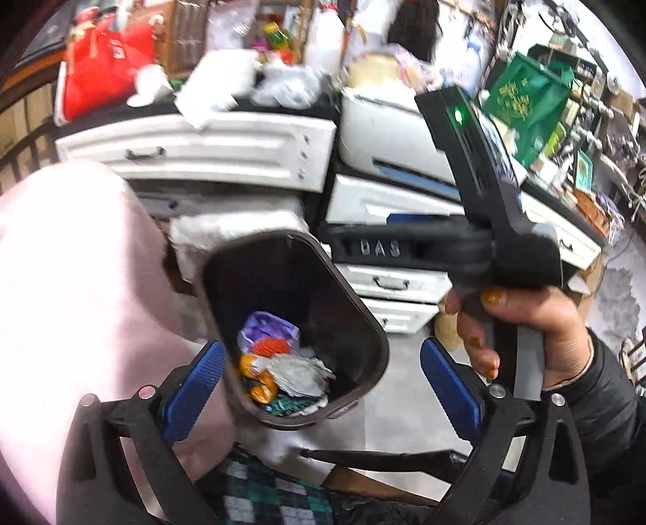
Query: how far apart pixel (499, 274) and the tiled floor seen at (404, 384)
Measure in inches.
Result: approx 34.0 inches
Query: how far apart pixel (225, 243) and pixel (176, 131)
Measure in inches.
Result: approx 10.2 inches
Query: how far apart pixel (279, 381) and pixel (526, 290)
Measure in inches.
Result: approx 16.2 inches
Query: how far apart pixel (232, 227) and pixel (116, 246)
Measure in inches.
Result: approx 15.5 inches
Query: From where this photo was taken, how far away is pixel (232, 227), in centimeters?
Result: It's 51.9 centimeters away.
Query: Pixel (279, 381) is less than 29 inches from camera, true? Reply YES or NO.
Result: YES.
